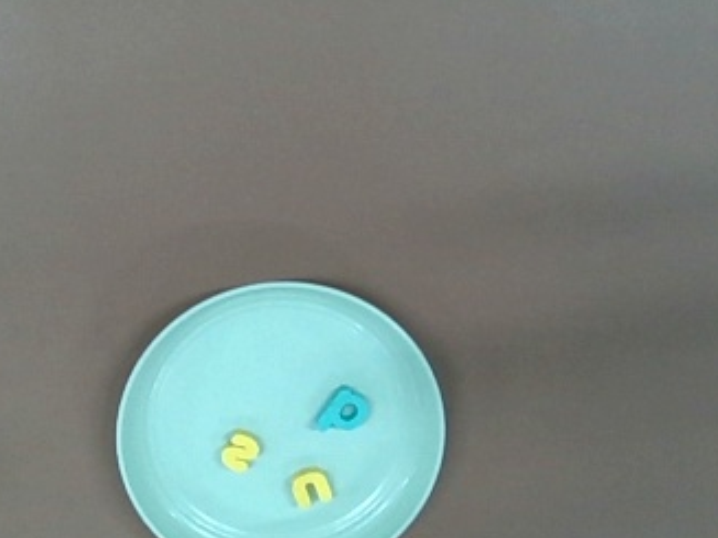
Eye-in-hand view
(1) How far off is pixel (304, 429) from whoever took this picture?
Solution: Estimated at 0.530 meters.
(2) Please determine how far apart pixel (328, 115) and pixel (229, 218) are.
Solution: Looks like 0.082 meters.
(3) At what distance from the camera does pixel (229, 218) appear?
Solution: Approximately 0.496 meters.
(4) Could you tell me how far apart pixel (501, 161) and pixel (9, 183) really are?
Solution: The distance is about 0.286 meters.
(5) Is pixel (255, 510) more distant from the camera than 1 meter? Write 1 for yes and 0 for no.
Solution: 0
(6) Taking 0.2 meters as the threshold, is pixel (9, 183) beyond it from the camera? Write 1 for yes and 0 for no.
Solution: 1
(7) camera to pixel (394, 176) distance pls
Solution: Approximately 0.504 meters.
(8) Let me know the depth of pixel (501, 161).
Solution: 0.512 meters.
